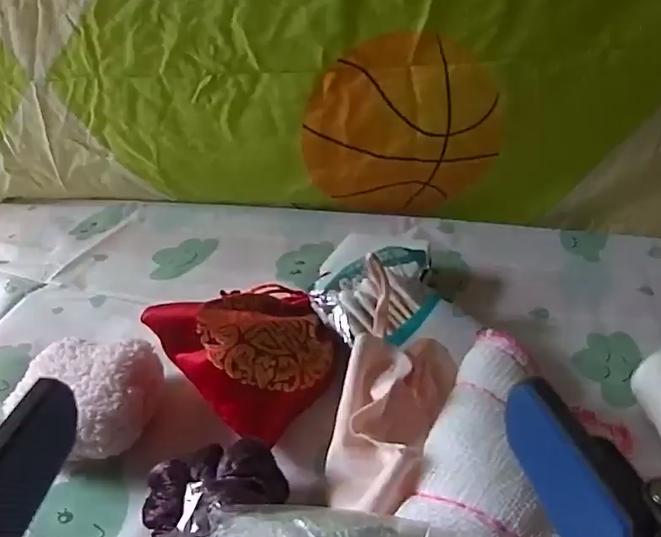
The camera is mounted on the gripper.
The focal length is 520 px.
Depth-wise, the red pouch located at (257, 360) or the surface at (13, 297): which comes first?
=> The red pouch located at (257, 360)
whats closer to the camera the surface at (647, 464) or the surface at (591, 247)
=> The surface at (647, 464)
does the surface at (490, 379) sit closer to the lens than the surface at (401, 181) does
Answer yes or no.
=> Yes
Order the surface at (275, 424) and the surface at (660, 49) by distance to the camera: which is closest?
=> The surface at (275, 424)
The surface at (660, 49) from the red pouch located at (257, 360), distance?
=> 32.9 cm
How distant is the surface at (275, 424) from the surface at (647, 464)?
=> 17.0 cm
How long would a straight line from the surface at (401, 181) to the surface at (591, 247) be?
=> 15.8 cm
Between the surface at (490, 379) and the surface at (13, 297), what's the distance?
=> 32.3 cm
